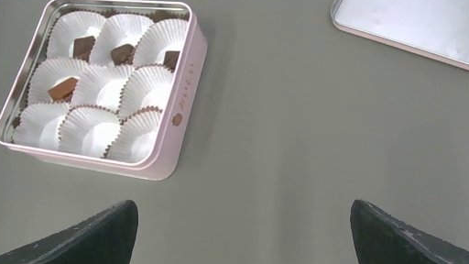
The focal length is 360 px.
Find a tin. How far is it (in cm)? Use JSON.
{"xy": [179, 110], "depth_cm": 36.5}
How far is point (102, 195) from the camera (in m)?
0.38
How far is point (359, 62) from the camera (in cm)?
37.7
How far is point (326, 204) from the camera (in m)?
0.34
